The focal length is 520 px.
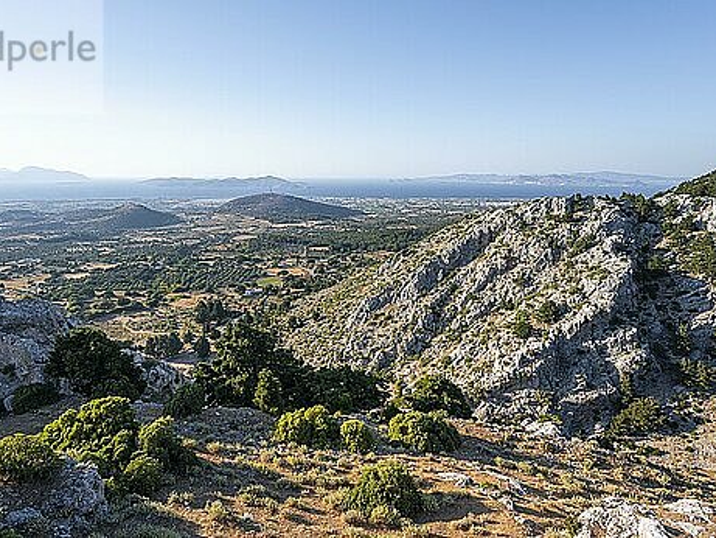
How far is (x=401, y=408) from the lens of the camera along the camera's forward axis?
3472cm

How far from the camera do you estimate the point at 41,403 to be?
31.2 m

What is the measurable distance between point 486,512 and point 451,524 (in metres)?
1.85

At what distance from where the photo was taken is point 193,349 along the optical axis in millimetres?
76410

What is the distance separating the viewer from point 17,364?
3489cm

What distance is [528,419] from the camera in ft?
150

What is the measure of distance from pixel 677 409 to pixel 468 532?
120ft

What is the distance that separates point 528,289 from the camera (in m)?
59.9

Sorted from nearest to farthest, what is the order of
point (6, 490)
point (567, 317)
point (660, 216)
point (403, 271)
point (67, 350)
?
point (6, 490) → point (67, 350) → point (567, 317) → point (660, 216) → point (403, 271)

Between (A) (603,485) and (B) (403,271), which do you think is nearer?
(A) (603,485)

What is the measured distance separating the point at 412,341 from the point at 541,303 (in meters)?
15.6

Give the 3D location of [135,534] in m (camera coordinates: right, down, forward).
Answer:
(-5.73, 6.83, 13.04)

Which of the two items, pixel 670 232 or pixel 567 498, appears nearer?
pixel 567 498

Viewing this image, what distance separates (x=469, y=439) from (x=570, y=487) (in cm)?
800

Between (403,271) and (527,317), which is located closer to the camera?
(527,317)

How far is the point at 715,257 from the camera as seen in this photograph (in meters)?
52.7

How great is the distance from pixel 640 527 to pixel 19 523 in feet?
51.0

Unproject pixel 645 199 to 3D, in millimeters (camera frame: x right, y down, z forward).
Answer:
(36108, -8685, 66546)

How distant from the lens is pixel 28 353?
35.2 meters

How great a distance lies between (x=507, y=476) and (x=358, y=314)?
50210mm

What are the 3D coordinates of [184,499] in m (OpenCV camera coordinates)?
(-5.71, 7.57, 16.65)

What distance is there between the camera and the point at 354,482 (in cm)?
1953

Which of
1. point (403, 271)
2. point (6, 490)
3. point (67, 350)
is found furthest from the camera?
point (403, 271)
